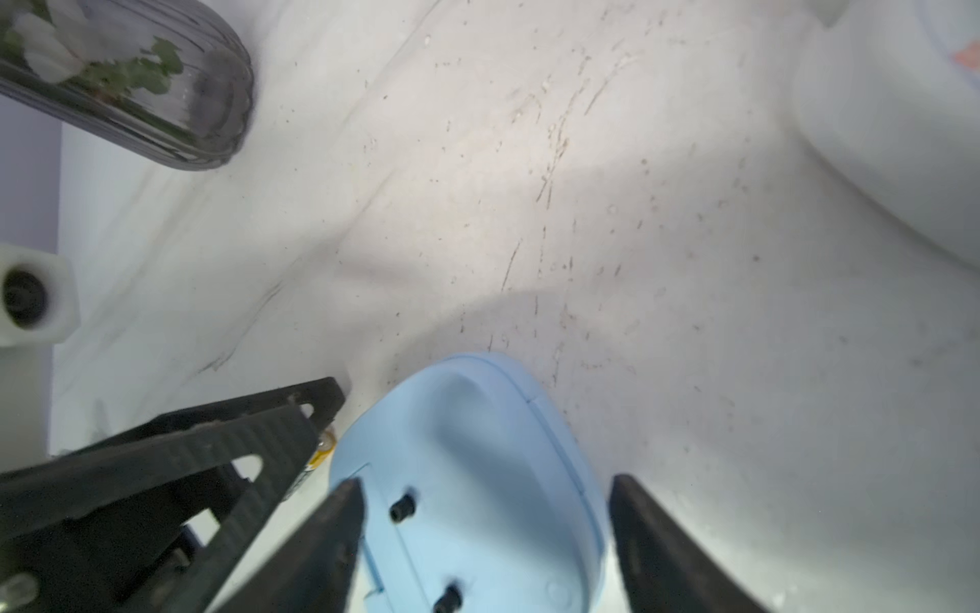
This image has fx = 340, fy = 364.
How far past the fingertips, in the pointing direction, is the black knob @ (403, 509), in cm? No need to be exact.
Around 1 cm to go.
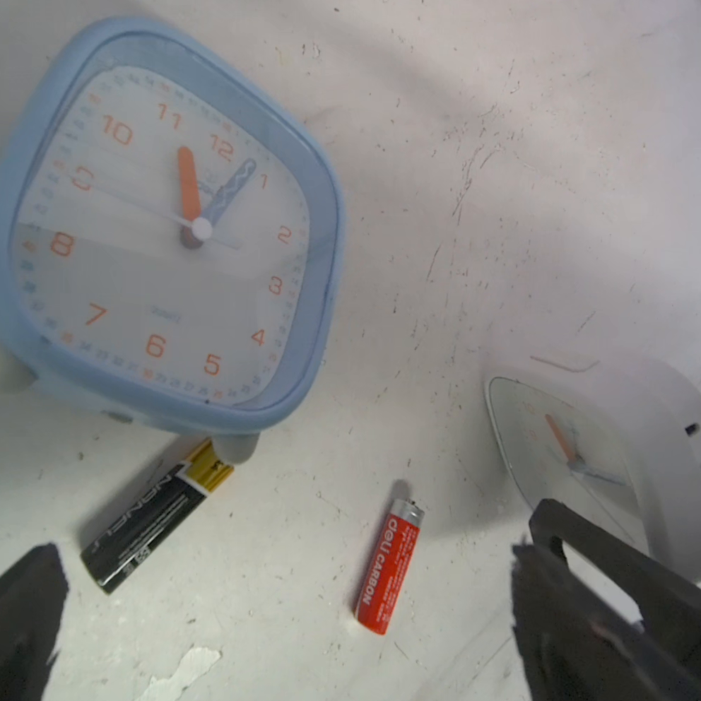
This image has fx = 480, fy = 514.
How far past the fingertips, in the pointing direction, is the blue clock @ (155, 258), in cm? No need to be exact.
Around 5 cm to go.
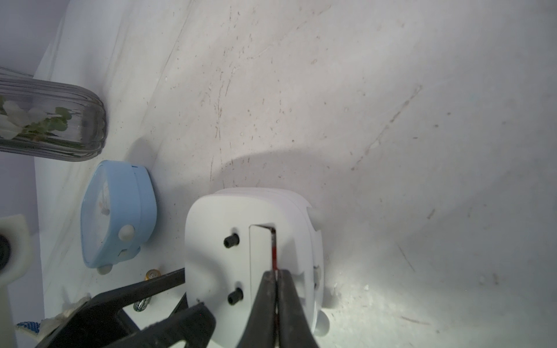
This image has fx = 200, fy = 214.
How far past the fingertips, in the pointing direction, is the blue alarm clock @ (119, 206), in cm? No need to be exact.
Around 8 cm to go.
